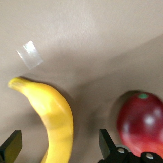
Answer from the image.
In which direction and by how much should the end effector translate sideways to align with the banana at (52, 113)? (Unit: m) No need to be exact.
0.01 to the left

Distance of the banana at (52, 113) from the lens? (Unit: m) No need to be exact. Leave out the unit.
0.16

